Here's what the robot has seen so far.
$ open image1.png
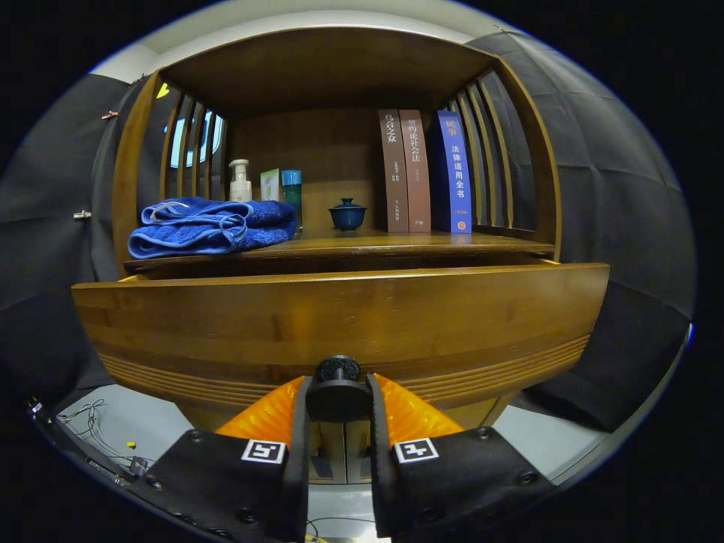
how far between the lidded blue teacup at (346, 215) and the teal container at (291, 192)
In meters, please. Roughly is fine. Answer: 0.11
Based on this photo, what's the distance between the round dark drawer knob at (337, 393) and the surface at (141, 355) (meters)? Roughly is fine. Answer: 0.18
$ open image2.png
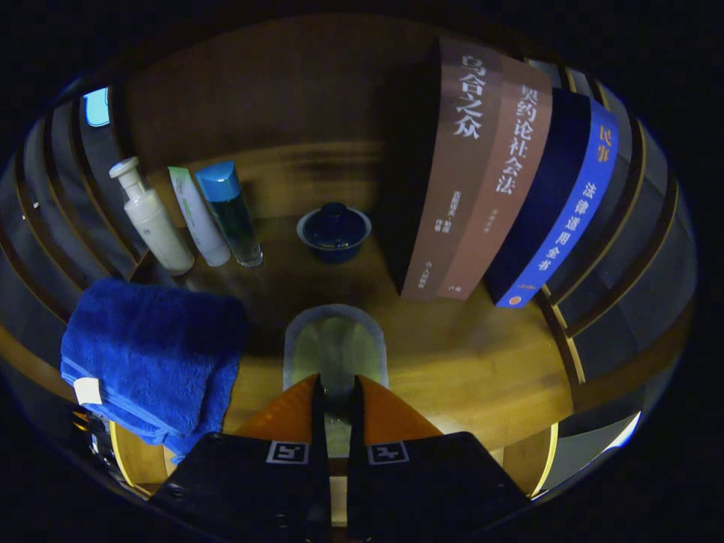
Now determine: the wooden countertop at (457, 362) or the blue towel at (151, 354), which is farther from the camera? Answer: wooden countertop
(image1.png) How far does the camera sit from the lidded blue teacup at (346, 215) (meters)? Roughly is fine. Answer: 0.43
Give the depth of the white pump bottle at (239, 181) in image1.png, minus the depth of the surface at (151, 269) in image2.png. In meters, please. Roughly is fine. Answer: 0.15
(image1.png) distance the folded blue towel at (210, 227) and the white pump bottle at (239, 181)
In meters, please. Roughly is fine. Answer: 0.26
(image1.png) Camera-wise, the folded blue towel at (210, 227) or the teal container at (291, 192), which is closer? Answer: folded blue towel
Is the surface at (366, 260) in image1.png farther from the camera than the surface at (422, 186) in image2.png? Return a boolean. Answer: True
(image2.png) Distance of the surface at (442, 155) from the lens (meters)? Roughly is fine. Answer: 0.12
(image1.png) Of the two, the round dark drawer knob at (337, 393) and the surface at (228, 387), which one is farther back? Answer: surface at (228, 387)
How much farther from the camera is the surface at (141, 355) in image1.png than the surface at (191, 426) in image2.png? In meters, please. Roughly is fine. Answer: 0.03
